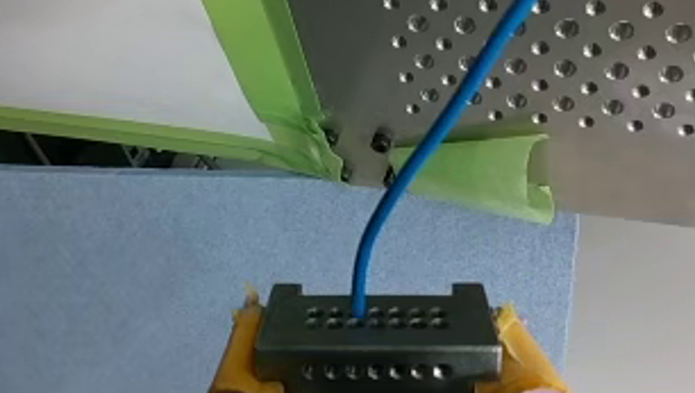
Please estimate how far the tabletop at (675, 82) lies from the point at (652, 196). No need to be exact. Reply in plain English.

Best guess: 7 centimetres.

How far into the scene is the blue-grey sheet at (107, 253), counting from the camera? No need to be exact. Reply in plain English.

The camera is 51 centimetres from the blue-grey sheet at (107, 253).

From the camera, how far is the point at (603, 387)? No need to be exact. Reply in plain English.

Roughly 61 centimetres from the viewpoint.

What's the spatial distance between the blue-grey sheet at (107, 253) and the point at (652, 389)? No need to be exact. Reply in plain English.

The distance is about 47 centimetres.

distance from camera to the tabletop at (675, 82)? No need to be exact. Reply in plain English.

Roughly 28 centimetres.

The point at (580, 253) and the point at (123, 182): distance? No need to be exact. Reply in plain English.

Best guess: 31 centimetres.

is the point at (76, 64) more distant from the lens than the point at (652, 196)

yes

